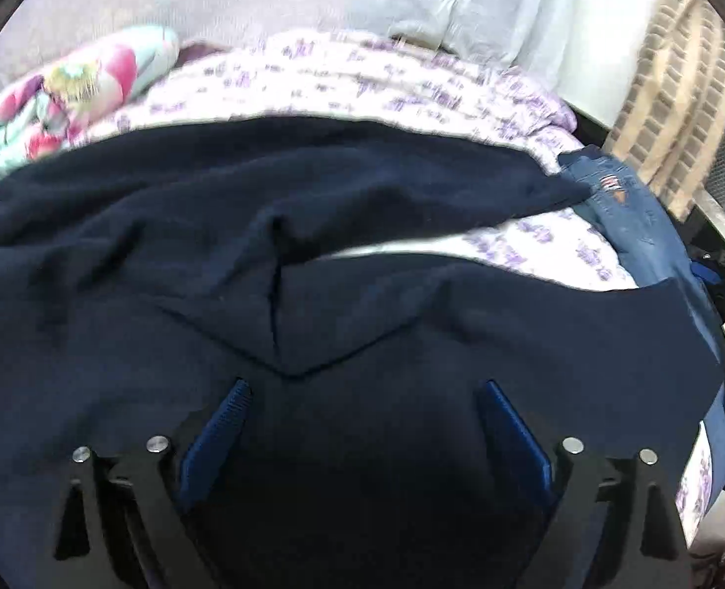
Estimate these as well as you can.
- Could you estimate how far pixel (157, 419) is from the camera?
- It's 3.3 inches away.
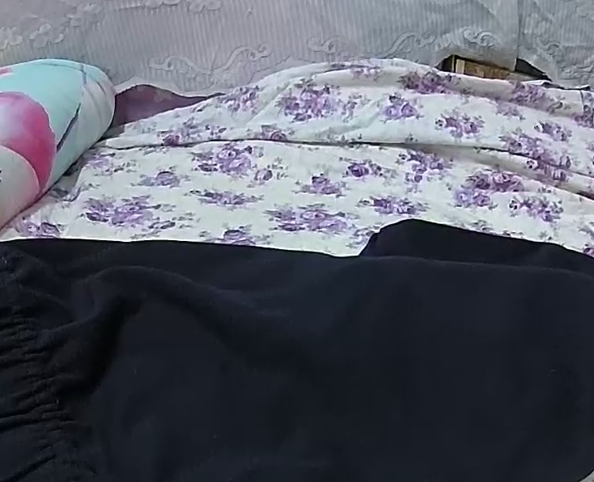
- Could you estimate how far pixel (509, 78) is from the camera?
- It's 25.8 inches away.
